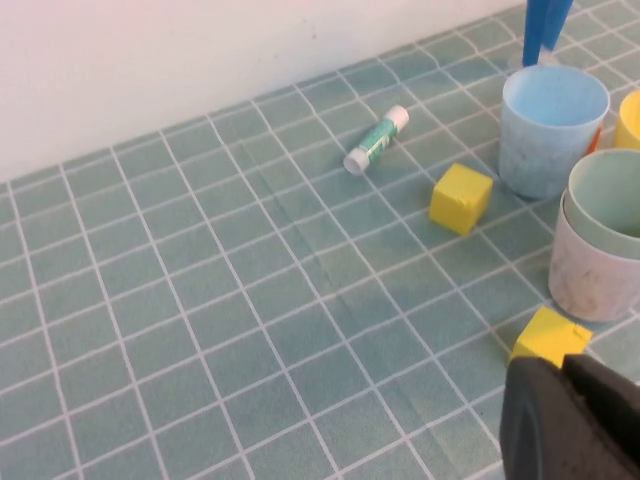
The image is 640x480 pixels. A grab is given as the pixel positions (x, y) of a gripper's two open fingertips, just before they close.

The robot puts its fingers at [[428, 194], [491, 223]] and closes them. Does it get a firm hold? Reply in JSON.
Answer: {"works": true}

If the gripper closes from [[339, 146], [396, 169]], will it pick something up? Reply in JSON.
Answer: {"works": true}

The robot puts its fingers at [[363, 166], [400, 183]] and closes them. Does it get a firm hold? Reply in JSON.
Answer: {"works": false, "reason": "finger_hits_object"}

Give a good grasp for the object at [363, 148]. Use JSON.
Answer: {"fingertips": [[361, 137], [397, 152]]}

